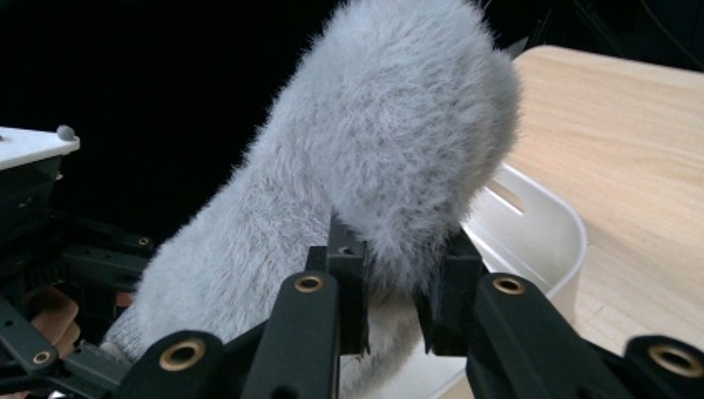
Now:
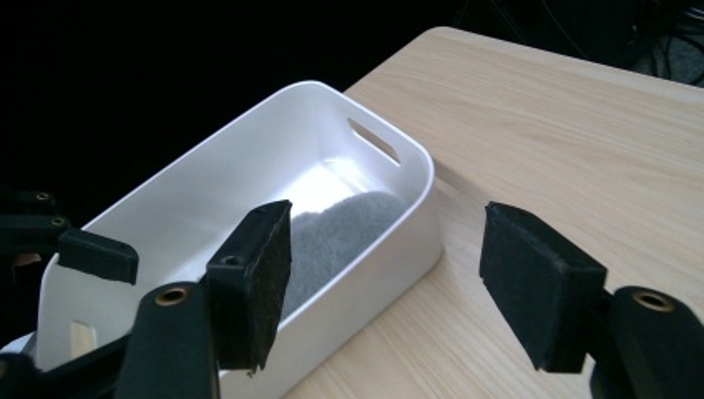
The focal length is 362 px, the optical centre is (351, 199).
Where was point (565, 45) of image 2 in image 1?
[671, 50]
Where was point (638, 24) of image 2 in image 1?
out of view
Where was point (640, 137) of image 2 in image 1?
out of view
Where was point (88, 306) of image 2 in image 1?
hidden
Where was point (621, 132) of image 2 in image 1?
out of view
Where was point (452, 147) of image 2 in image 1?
[571, 186]
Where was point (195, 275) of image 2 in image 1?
hidden
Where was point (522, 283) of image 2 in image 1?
on the gripper
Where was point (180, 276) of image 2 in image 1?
hidden
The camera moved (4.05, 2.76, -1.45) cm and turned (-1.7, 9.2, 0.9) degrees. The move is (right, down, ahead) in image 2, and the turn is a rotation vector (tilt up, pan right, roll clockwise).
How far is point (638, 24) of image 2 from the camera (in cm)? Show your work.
In image 1: out of view, so can't triangulate
Depth by eye ~ 110.3 cm
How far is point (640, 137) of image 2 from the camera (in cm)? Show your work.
In image 1: out of view, so can't triangulate
Depth by eye ~ 29.4 cm
